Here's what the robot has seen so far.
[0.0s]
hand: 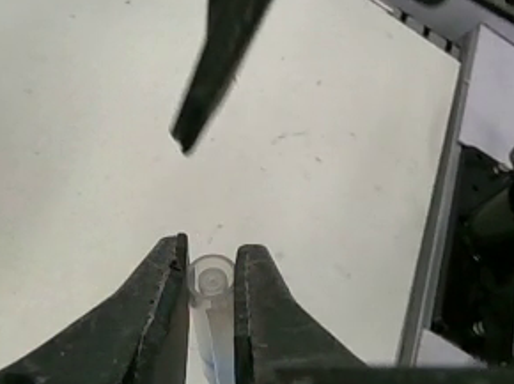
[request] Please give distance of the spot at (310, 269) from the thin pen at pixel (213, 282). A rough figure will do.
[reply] 366 mm.
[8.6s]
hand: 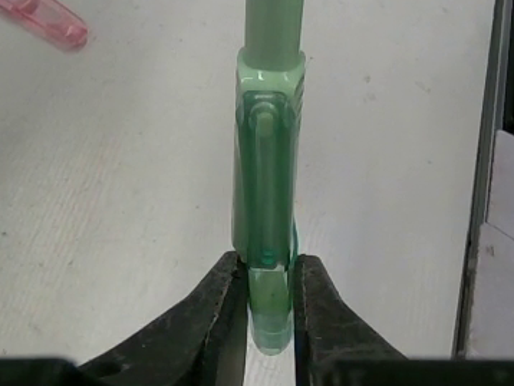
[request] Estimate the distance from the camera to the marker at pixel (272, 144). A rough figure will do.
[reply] 108 mm.
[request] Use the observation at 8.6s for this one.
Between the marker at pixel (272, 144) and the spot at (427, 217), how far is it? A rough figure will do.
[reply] 329 mm.
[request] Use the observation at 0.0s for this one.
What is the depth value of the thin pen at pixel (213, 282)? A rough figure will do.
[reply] 142 mm.
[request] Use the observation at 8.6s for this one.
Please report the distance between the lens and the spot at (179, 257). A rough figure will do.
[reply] 346 mm.
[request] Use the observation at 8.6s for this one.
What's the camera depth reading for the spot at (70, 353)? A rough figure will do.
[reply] 309 mm.
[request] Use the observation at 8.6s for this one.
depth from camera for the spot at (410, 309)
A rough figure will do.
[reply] 381 mm.
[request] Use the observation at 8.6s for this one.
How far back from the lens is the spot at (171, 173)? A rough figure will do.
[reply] 364 mm.
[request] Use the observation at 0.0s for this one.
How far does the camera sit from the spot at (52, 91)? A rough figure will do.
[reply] 476 mm.
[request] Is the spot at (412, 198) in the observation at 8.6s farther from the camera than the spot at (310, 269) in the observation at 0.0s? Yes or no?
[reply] No.
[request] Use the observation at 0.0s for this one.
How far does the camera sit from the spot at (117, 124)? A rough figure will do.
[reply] 488 mm.
